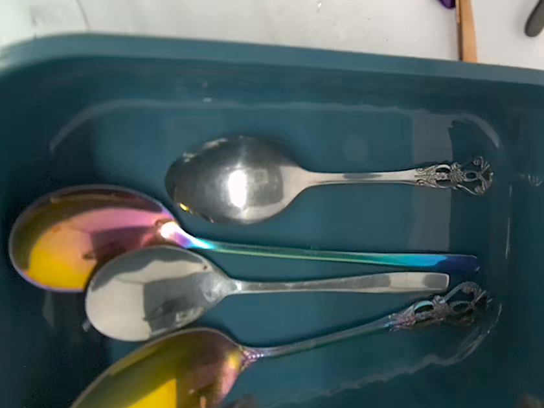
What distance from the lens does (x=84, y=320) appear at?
0.662 ft

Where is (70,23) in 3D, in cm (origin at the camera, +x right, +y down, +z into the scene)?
(-7.1, -6.4, 18.5)

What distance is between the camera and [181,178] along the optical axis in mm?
194

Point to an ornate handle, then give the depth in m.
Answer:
(440,310), 0.228 m

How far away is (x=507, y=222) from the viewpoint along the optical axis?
0.729 ft

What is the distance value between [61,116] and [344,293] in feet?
0.447

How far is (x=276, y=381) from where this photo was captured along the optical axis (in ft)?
0.727

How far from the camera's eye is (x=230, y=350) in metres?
0.207

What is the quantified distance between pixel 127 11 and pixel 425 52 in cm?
13.0

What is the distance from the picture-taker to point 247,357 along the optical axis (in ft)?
0.706

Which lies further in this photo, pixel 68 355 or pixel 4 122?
pixel 68 355

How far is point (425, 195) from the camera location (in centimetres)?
21.4

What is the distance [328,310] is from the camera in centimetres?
22.0

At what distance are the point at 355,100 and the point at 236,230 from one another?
0.250ft

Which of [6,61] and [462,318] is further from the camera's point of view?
[462,318]

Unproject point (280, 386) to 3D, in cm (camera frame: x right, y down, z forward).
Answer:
(0.7, 8.2, 22.3)

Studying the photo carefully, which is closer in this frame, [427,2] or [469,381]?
[427,2]

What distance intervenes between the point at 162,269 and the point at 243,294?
0.129ft
